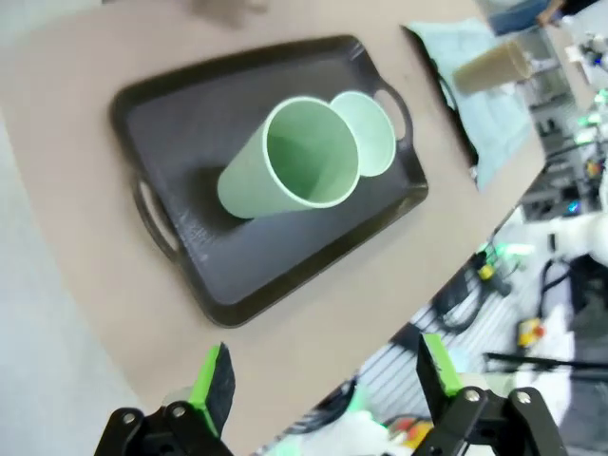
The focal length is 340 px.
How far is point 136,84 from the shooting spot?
31.4cm

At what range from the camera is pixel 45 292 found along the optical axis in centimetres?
29.3

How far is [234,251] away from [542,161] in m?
0.991

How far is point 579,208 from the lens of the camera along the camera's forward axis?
7.752 ft

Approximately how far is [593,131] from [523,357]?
216.6 cm

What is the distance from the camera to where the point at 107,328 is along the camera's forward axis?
0.306 metres

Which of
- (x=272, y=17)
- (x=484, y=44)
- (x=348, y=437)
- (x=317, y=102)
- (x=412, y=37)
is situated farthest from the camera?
(x=484, y=44)

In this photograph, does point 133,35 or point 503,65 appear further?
point 503,65

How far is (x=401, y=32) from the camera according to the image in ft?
1.903

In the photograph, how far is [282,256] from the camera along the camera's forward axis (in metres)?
0.410

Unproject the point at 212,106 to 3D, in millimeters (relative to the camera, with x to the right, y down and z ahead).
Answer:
(-109, -150, 380)

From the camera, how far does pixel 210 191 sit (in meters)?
0.372

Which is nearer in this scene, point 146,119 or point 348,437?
point 146,119

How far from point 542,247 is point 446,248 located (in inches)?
19.90

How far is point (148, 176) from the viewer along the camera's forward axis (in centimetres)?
33.9

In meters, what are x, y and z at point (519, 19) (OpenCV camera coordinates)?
(1.758, -1.759, 2.045)

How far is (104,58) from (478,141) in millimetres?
674

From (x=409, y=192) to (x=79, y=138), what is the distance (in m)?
0.463

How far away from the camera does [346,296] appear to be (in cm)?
45.7

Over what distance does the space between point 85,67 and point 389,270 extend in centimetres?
48.7

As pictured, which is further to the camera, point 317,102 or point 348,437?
point 348,437

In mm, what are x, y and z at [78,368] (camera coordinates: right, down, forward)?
(-261, 155, 317)

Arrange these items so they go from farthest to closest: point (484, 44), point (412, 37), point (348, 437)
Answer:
point (484, 44) > point (412, 37) > point (348, 437)
